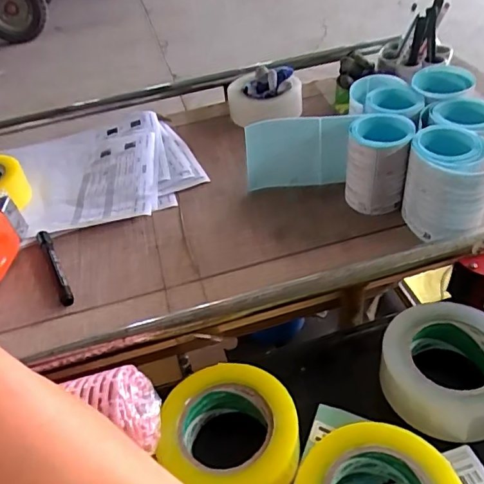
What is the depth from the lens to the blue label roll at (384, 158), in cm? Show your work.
Edges: (383, 113), (373, 215)
Physical size across the line of sight ≈ 12.9 cm
Size in pixels = √((383 − 373)² + (215 − 113)²) = 102 px
Focal length ≈ 480 px
Depth = focal length × physical size / size in pixels = 480 × 12.9 / 102 = 60.7 cm
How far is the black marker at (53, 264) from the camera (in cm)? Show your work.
Edges: (41, 231), (69, 306)
Physical size across the line of sight ≈ 9.8 cm
Size in pixels = √((69 − 41)² + (306 − 231)²) = 80 px
Depth = focal length × physical size / size in pixels = 480 × 9.8 / 80 = 58.8 cm
